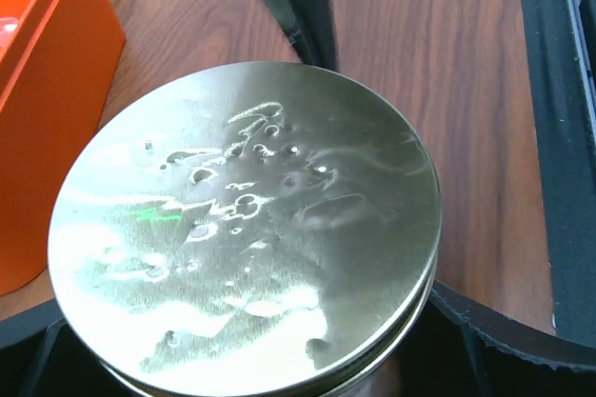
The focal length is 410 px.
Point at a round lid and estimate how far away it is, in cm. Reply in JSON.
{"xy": [244, 230], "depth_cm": 8.1}
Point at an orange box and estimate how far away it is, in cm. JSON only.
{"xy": [20, 133], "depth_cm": 15.2}
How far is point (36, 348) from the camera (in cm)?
7.6
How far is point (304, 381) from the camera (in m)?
0.066
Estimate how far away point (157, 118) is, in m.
0.099
